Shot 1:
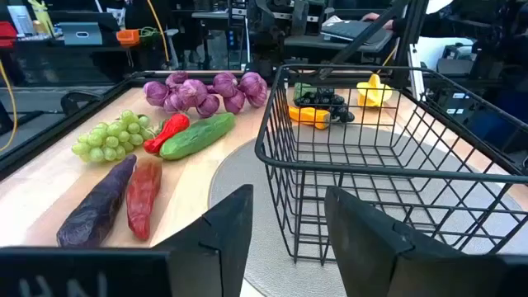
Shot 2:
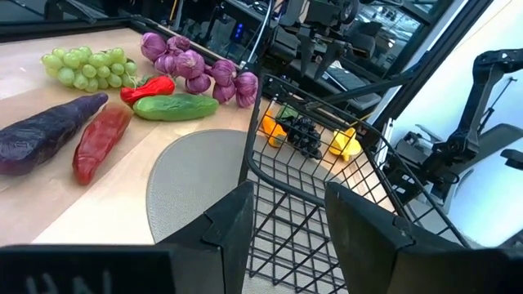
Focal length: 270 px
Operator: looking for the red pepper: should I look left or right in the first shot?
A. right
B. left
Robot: B
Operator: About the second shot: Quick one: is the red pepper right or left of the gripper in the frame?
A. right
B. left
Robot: B
